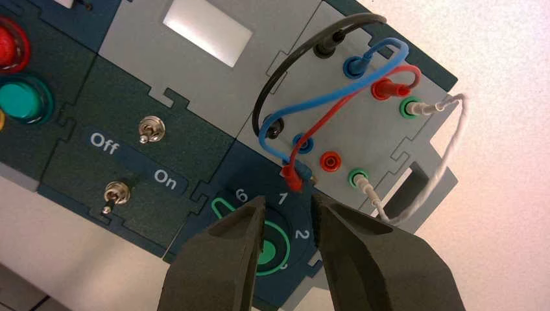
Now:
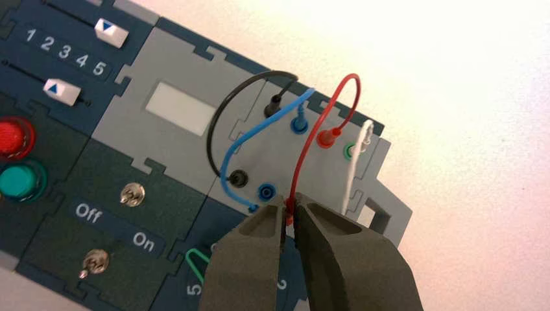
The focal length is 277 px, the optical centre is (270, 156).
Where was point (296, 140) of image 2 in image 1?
[346, 84]
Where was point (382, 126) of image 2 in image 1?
[455, 80]
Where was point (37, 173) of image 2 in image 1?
[41, 94]
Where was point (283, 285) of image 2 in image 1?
[306, 235]
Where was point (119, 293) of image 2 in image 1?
[142, 223]
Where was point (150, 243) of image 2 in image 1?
[172, 181]
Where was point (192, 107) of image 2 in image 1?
[223, 28]
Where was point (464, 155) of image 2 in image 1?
[524, 112]
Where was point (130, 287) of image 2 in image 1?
[152, 220]
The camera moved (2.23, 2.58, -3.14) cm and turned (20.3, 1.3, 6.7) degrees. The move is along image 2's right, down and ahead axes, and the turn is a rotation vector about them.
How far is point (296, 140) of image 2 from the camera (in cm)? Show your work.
Same point in image 1: (346, 84)
Lens distortion: small
Without the rotation = (346, 84) rotated by (-20.3, -1.3, -6.7) degrees = (334, 176)
Shift in x = 334 - 296 = 38 px
Pixels from centre = 334 - 270 = 64 px
Depth = (focal length * move right - pixels from centre * move ahead) / shift = (277 * 2.23 - 64 * (-3.14)) / 38 = (617.71 - (-200.96)) / 38 = 818.67 / 38 = 21.5 cm
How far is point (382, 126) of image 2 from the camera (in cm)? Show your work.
Same point in image 1: (455, 80)
Lens distortion: small
Without the rotation = (455, 80) rotated by (-20.3, -1.3, -6.7) degrees = (434, 161)
Shift in x = 434 - 382 = 52 px
Pixels from centre = 434 - 270 = 164 px
Depth = (focal length * move right - pixels from centre * move ahead) / shift = (277 * 2.23 - 164 * (-3.14)) / 52 = (617.71 - (-514.96)) / 52 = 1132.67 / 52 = 21.8 cm
